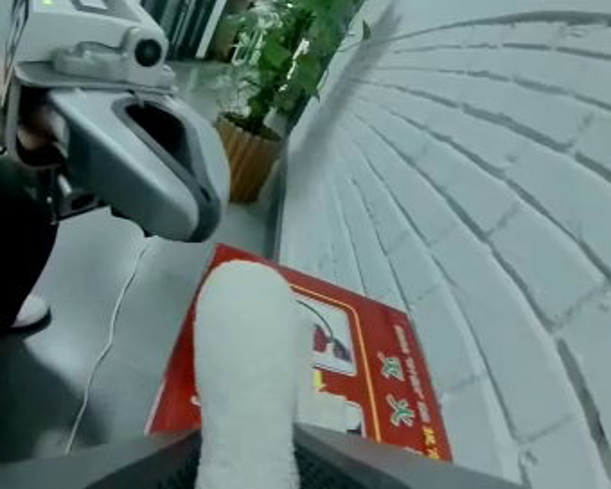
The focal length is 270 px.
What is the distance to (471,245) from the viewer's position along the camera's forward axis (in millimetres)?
301

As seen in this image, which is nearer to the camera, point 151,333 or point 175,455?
point 175,455

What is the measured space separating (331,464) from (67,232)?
113.5 cm

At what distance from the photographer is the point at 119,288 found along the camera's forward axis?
0.728m

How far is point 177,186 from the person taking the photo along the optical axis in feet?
0.328

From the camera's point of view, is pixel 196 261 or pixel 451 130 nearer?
pixel 451 130

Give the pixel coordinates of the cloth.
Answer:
[243, 435]

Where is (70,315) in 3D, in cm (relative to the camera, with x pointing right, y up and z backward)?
(-65.5, -18.0, -57.0)

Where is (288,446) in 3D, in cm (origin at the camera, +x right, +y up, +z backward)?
(-0.4, -7.4, -8.4)

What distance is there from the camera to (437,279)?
0.327 m

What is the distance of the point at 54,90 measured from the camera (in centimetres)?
9.2

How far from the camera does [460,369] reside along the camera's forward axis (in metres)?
0.237

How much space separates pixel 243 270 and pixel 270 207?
1.523 metres

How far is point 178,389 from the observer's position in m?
0.106

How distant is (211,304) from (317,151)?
129.9cm

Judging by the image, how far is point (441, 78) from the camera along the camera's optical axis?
0.513m

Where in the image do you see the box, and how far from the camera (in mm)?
[360,360], 178 mm

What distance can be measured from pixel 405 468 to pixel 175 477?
7.5cm

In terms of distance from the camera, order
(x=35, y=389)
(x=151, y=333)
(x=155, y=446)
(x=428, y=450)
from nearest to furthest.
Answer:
(x=155, y=446) → (x=428, y=450) → (x=35, y=389) → (x=151, y=333)
